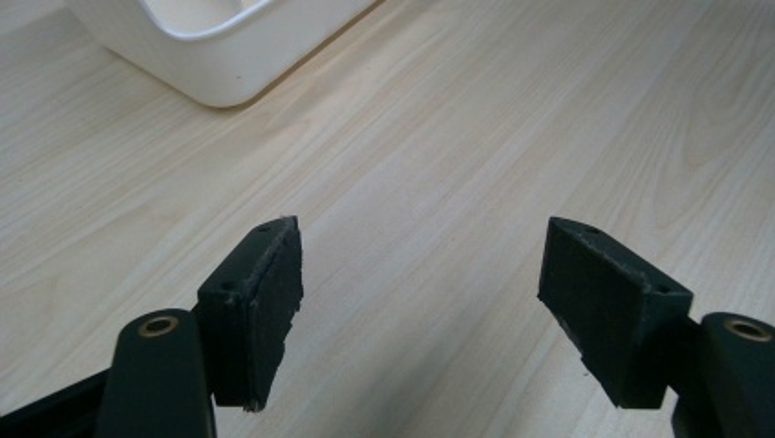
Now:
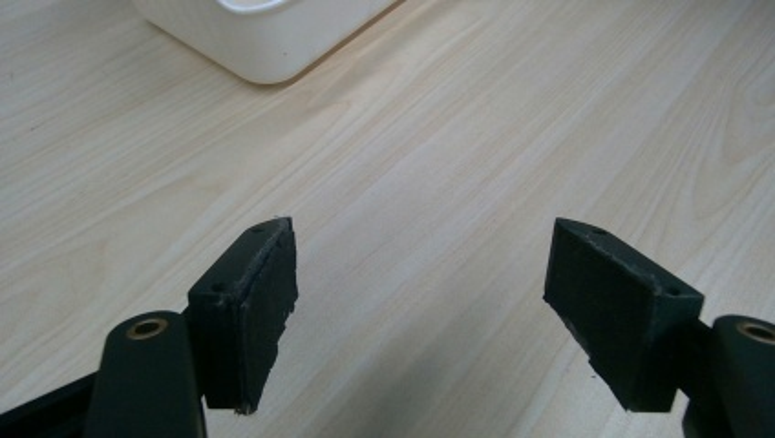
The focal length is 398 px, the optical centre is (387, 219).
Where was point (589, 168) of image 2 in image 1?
[550, 180]
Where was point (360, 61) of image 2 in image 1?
[320, 78]
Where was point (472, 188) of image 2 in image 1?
[431, 206]
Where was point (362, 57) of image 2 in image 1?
[322, 74]
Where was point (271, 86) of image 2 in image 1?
[229, 109]
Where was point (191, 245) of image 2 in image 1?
[144, 278]
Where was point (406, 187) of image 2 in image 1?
[364, 207]
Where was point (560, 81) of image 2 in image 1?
[521, 90]
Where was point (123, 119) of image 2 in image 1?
[78, 149]
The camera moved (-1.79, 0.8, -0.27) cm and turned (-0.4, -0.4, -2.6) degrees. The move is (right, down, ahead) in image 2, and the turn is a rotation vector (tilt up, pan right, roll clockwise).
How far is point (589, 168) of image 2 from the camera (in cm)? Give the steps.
Match in image 1: (550, 180)
Lens distortion: small
Without the rotation = (550, 180) rotated by (0.4, 0.4, 2.6) degrees = (555, 185)
Parallax in x = 555 - 589 = -34 px
Pixels from centre = 555 - 387 = 168 px
Depth = (focal length × move right - pixels from centre × move ahead) / parallax = (398 × (-1.79) - 168 × (-0.27)) / (-34) = (-712.42 - (-45.36)) / (-34) = -667.06 / (-34) = 19.6 cm
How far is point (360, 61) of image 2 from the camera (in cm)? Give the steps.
Match in image 1: (320, 78)
Lens distortion: small
Without the rotation = (320, 78) rotated by (0.4, 0.4, 2.6) degrees = (329, 72)
Parallax in x = 329 - 360 = -31 px
Pixels from centre = 329 - 387 = -58 px
Depth = (focal length × move right - pixels from centre × move ahead) / parallax = (398 × (-1.79) - (-58) × (-0.27)) / (-31) = (-712.42 - 15.66) / (-31) = -728.08 / (-31) = 23.5 cm
